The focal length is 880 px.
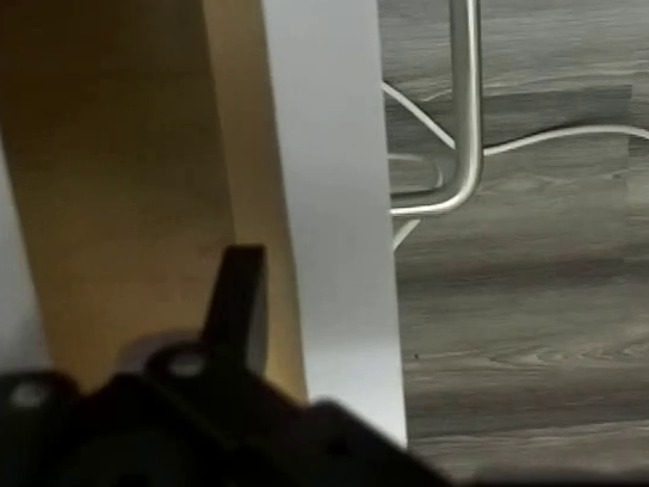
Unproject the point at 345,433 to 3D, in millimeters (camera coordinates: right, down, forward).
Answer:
(2, 20, 95)

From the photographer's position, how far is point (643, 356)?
115.7cm

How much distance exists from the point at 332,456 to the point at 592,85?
3.181 ft

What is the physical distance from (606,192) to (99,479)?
1.01 meters

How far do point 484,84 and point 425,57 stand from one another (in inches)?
3.02

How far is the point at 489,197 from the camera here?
104.1 cm

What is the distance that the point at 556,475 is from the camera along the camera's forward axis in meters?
1.23

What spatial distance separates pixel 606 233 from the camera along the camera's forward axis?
42.27 inches

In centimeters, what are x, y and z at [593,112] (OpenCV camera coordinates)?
(31.2, -15.2, 100.4)

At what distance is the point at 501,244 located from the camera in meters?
1.07

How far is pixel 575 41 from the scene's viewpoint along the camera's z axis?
96.6 cm

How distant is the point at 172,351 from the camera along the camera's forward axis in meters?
0.12

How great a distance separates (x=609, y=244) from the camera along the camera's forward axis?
108.0 centimetres

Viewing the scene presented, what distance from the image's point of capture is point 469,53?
0.24 m

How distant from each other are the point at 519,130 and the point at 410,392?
373mm

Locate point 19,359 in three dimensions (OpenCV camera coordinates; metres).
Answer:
(-0.046, 0.017, 0.133)

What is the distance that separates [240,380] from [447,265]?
3.203 feet

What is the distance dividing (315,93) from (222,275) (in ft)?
0.12
